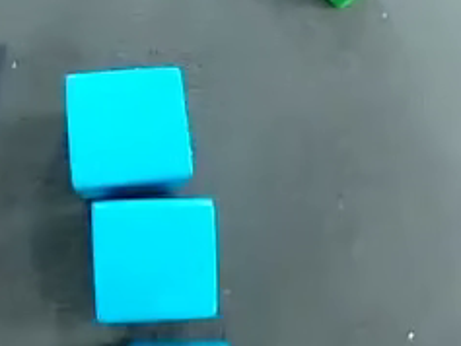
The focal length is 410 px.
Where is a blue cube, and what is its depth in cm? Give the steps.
Position in the image: (129, 138)
Edges: (69, 137), (187, 124)
Size in pixels = √((187 − 69)² + (137 − 124)²) = 119 px
True size ≈ 2.9 cm
Depth = focal length × true size / size in pixels = 410 × 2.9 / 119 = 10.0 cm
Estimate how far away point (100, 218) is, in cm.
9.7
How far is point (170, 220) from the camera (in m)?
0.100
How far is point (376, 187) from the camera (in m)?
0.140
